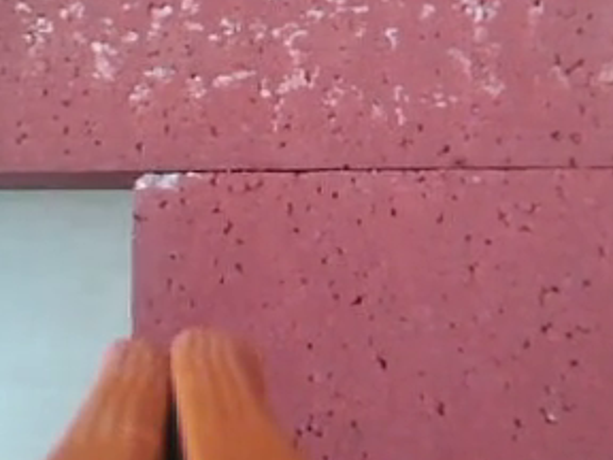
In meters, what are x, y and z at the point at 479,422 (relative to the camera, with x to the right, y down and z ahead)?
(0.036, 0.040, 0.231)

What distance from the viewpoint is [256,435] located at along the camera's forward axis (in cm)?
9.6

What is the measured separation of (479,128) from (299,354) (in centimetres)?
6.3

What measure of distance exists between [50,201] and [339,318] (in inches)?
3.97

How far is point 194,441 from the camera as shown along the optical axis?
3.70 inches

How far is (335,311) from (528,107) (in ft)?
0.199

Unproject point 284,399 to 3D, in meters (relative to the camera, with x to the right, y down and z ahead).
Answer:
(-0.005, 0.037, 0.234)

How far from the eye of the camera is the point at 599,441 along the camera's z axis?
0.753ft

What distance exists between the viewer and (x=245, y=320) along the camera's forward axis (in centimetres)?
23.5

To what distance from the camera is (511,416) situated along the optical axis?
9.08 inches

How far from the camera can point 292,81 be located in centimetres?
23.7

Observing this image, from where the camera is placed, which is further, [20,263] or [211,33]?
[20,263]

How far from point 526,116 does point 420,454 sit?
7.5cm

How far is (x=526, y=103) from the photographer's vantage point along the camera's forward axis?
233mm

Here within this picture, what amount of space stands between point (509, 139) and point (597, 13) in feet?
0.107

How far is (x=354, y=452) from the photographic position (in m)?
0.233

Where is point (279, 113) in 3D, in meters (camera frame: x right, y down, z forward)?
(-0.006, -0.026, 0.237)

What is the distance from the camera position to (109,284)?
0.947 feet

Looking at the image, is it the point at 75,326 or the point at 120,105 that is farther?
the point at 75,326

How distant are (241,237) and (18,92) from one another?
0.063 metres
